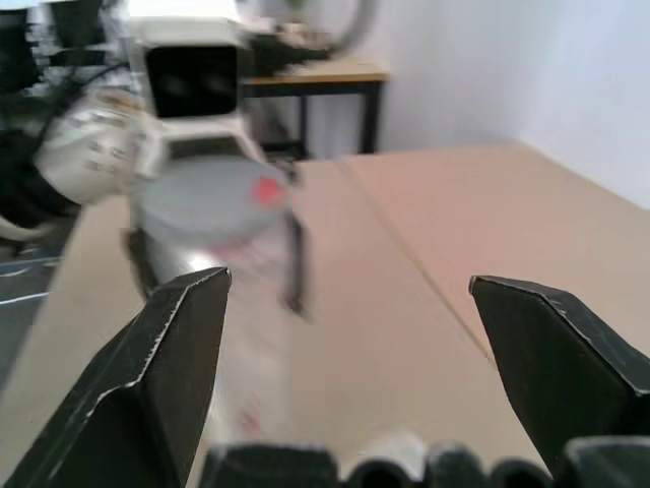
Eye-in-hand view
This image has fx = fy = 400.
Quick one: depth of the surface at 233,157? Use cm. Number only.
18.5
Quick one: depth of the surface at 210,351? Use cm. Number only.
8.5
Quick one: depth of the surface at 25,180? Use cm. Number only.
24.0
